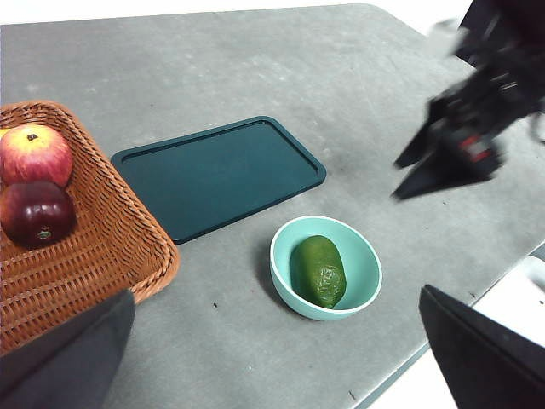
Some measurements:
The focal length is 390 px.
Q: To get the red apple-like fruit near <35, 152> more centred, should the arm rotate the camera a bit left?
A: yes
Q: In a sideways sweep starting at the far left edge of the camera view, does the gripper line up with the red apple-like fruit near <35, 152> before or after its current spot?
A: before
